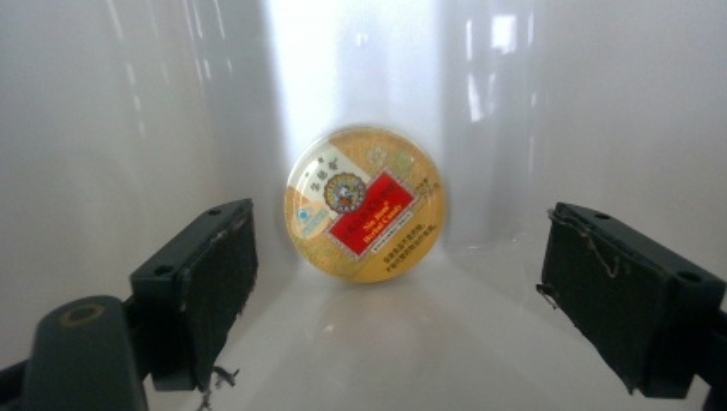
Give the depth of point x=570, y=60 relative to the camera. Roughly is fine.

17 centimetres

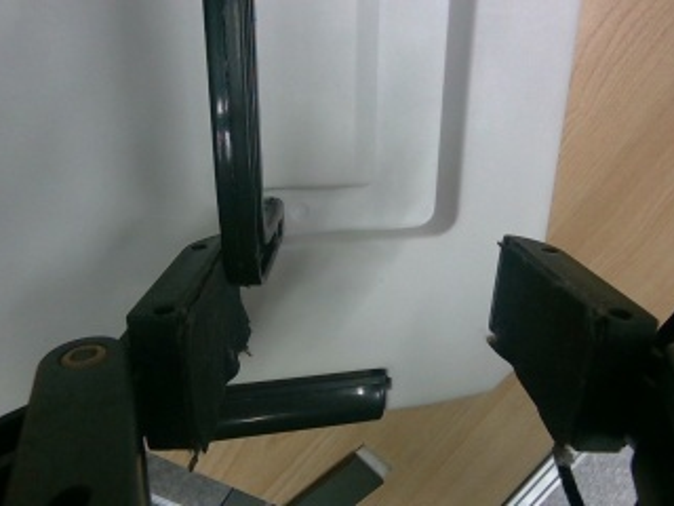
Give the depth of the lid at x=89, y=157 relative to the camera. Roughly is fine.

12 centimetres

